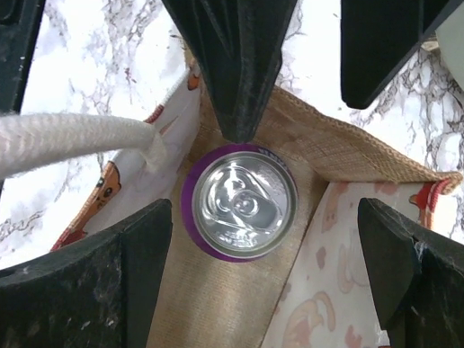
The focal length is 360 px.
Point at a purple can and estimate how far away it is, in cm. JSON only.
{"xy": [238, 200], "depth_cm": 18.1}
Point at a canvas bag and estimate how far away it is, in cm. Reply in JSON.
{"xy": [217, 305], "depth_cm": 28.0}
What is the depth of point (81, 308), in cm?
7.6
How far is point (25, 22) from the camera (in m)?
0.283
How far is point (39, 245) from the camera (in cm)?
26.9
